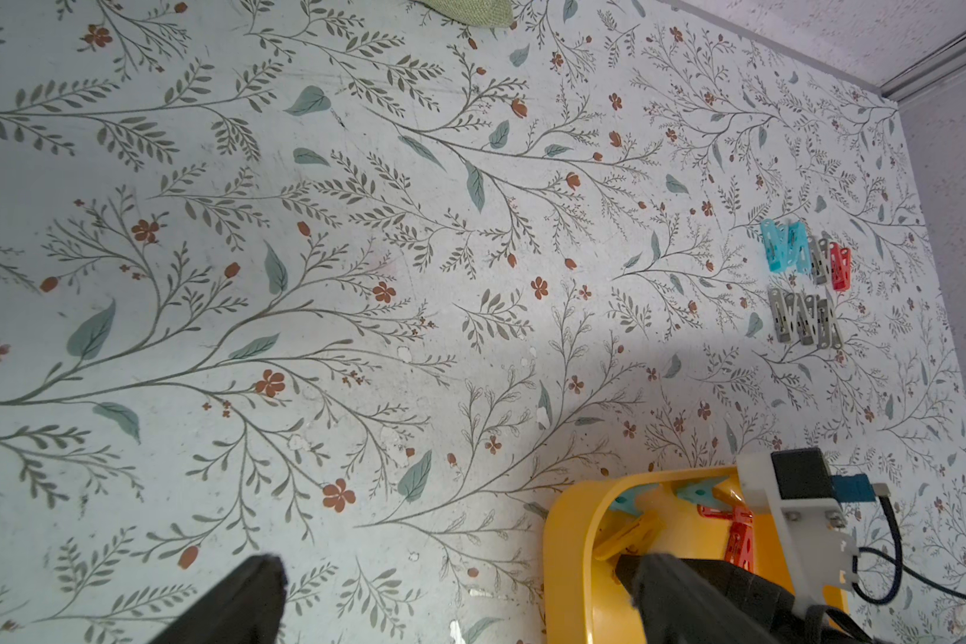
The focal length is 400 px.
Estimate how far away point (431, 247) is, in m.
0.301
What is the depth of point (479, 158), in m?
0.330
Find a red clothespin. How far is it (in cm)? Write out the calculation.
Pixel: (838, 252)
Opposite edges: (840, 246), (840, 291)
Apparent span = 291 - 246 = 45 px
Real span ≈ 6.1 cm
Distance from the camera = focal length * real span / apparent span = 400 * 6.1 / 45 = 54.2 cm
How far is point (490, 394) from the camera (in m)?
0.301
